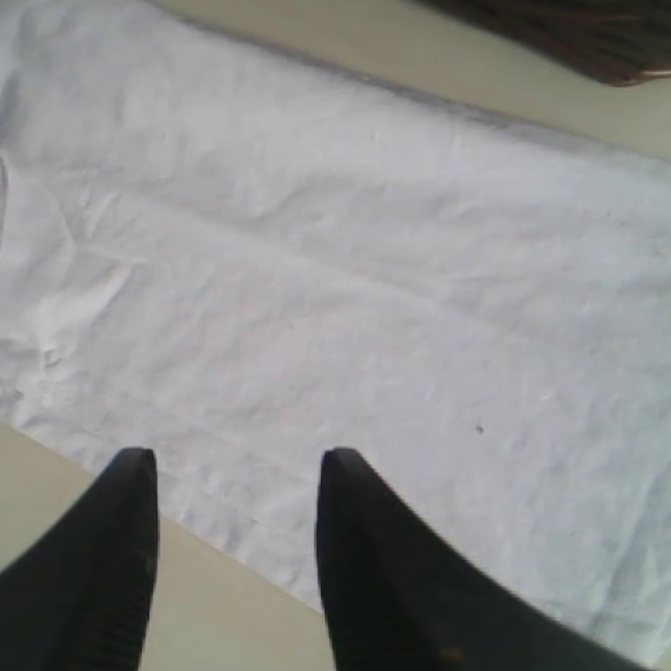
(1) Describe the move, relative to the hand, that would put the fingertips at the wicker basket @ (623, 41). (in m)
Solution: 0.169m right; 0.074m up; 0.222m forward
